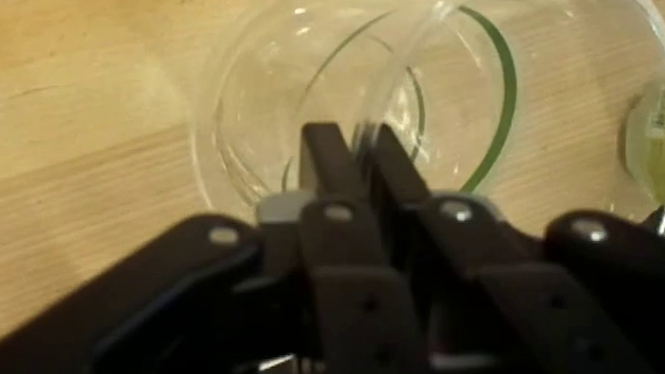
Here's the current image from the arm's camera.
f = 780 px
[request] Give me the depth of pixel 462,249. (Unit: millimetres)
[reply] 121
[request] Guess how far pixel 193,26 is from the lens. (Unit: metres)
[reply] 0.313
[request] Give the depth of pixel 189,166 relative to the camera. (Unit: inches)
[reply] 12.7
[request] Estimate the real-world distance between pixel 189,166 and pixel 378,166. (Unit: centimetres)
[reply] 18.3
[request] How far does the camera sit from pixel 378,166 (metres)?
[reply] 0.153
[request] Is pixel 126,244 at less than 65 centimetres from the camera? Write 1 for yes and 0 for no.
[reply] 1
